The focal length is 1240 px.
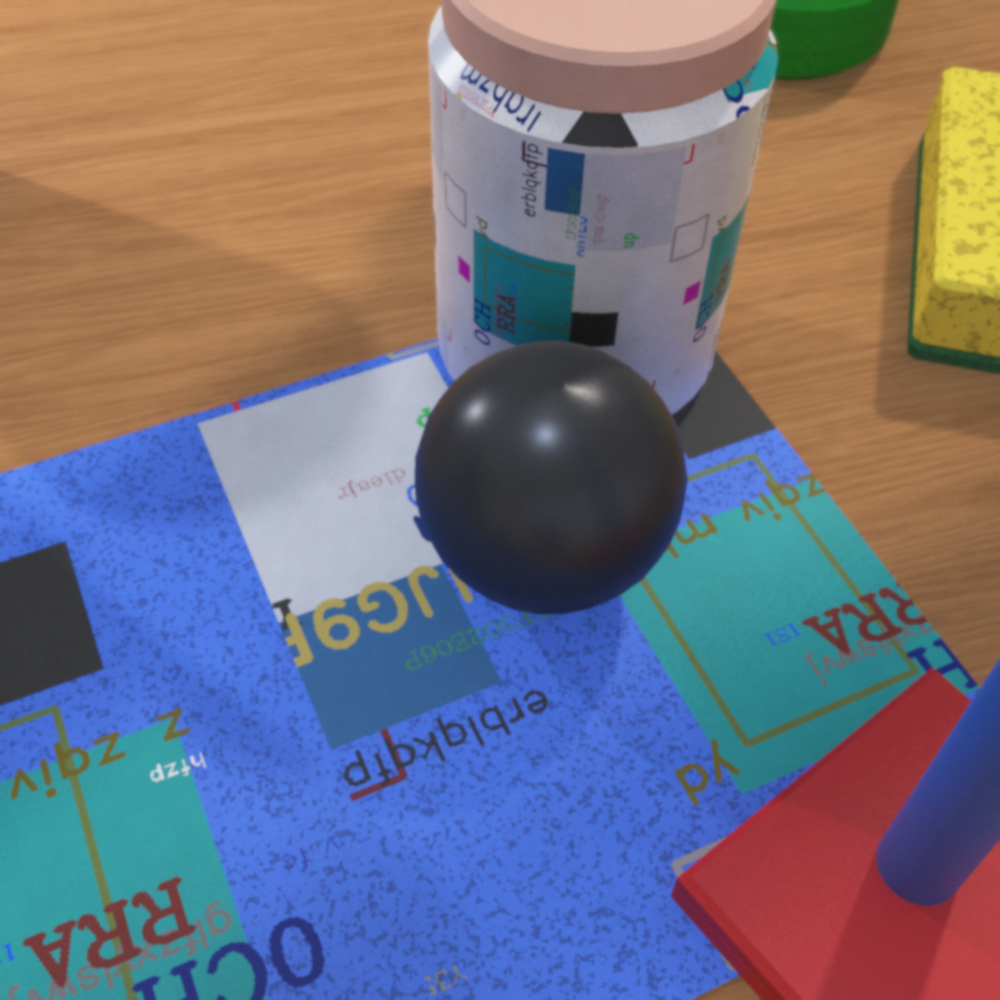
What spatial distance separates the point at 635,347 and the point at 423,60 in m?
0.21

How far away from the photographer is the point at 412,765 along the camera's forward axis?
29.3 cm

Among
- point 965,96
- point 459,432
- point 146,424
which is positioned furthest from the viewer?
point 965,96

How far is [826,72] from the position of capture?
46.4 centimetres

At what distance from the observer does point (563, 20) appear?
0.27 metres

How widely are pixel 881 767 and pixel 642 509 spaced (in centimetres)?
7.9

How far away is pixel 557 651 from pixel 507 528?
0.167 ft

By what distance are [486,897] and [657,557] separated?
0.285 ft

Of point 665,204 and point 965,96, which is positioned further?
point 965,96

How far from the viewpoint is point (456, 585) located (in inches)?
12.77

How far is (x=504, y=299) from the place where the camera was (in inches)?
12.44

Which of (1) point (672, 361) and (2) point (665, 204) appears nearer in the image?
(2) point (665, 204)

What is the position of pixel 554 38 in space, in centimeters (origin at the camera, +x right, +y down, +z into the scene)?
(1.2, -9.8, 26.2)

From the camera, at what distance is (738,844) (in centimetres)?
26.6

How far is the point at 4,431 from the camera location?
0.35 meters

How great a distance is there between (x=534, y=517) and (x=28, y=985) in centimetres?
14.6

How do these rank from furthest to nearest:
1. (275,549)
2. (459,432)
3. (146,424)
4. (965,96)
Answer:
(965,96) → (146,424) → (275,549) → (459,432)

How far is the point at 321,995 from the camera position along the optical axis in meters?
0.26

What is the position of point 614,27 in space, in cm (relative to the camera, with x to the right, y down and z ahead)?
(2.5, -10.1, 26.5)

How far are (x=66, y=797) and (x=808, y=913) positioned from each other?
0.17 m

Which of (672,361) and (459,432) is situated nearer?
(459,432)

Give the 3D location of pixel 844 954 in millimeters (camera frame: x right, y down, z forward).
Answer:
(70, 93, 252)

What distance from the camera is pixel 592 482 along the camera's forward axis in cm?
27.1
